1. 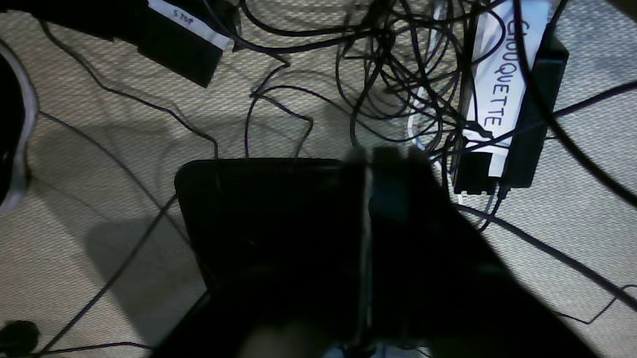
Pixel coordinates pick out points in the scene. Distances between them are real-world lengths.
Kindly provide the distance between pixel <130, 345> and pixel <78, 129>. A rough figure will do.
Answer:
Straight line: 54 cm.
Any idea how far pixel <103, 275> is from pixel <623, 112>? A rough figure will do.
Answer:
About 98 cm, straight-line.
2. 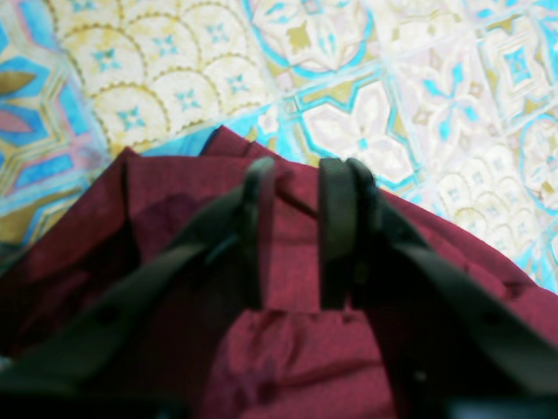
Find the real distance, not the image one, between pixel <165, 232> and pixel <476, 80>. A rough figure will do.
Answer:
Looks like 25 cm.
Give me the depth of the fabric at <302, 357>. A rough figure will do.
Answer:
About 18 cm.
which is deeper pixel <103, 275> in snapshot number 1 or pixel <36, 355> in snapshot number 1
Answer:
Pixel <36, 355> in snapshot number 1 lies farther out.
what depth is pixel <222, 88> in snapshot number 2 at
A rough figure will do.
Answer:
It's about 19 cm away.
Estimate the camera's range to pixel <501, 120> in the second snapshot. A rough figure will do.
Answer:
I'd say 27 cm.
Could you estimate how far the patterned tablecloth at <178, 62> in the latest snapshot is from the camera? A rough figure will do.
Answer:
Roughly 18 cm from the viewpoint.
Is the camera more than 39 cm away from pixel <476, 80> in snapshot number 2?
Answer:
Nope
